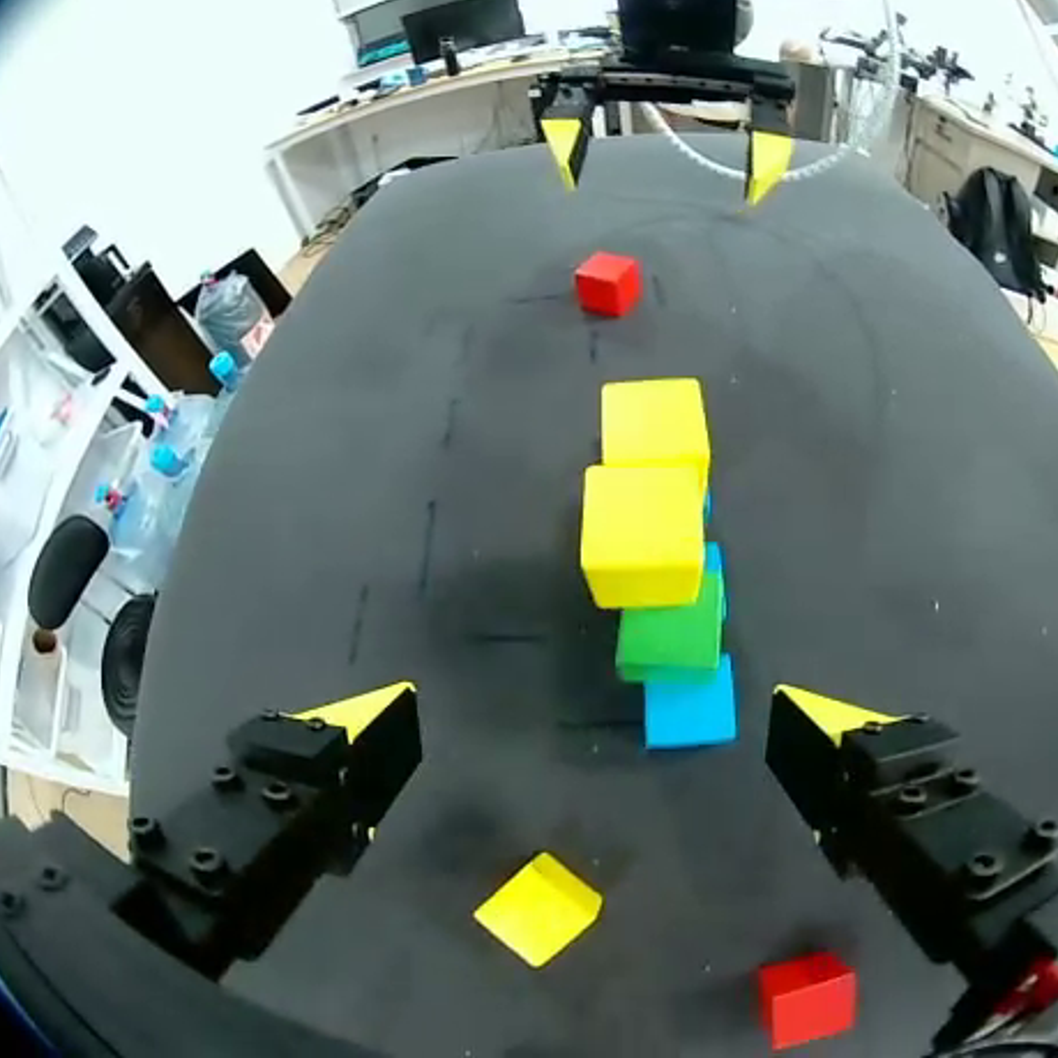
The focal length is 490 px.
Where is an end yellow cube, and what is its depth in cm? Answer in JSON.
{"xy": [653, 422], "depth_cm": 13.7}
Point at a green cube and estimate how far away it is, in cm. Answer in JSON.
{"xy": [664, 641], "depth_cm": 13.5}
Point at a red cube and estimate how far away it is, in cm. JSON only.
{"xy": [607, 280], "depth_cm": 27.3}
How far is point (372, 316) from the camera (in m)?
0.337
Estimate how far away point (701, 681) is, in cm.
15.1
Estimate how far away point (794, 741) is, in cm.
8.6
